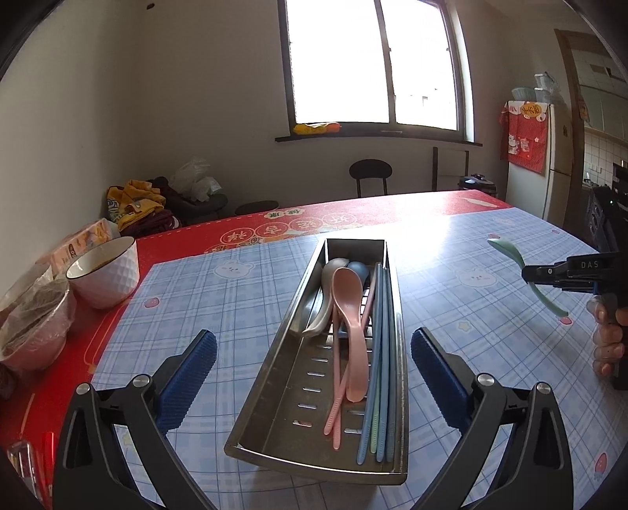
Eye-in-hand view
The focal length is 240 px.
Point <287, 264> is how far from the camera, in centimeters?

About 35.5cm.

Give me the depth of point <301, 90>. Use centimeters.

Close to 117.3cm.

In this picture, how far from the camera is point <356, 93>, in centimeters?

123.9cm from the camera.

